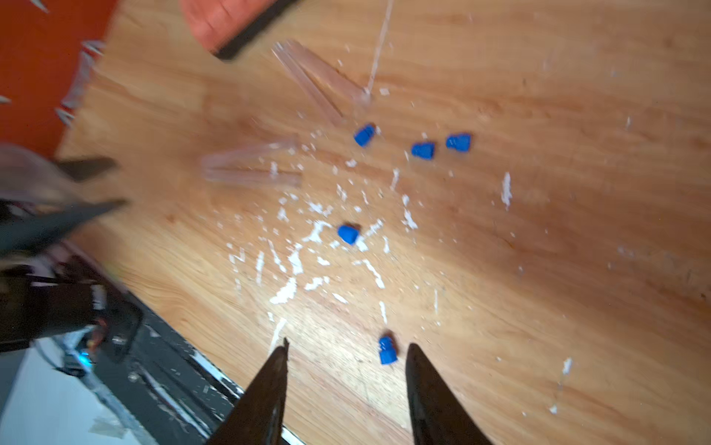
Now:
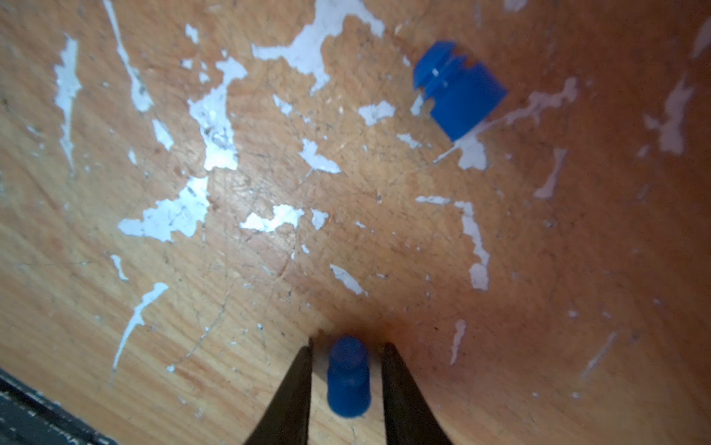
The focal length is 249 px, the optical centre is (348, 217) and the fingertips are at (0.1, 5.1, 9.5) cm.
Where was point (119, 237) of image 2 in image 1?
[270, 305]
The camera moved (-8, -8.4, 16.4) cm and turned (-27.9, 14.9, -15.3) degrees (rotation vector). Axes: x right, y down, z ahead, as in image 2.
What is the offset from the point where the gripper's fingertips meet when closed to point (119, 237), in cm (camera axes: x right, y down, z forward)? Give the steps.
Same point in image 1: (270, 305)
Lens distortion: small, but non-square pixels can throw off triangulation
Depth by eye ≈ 9.1 cm
Right of the camera = (x - centre x) · depth / focal length = (119 - 348) · 9.1 / 249 = -8.4 cm
Down from the camera = (y - centre y) · depth / focal length = (237 - 217) · 9.1 / 249 = 0.7 cm
From the fingertips = (right, down, depth) - fingertips = (-8.4, 0.7, 9.1) - (0.1, 5.1, 9.5) = (-8.5, -4.4, -0.4) cm
Between the fingers? no
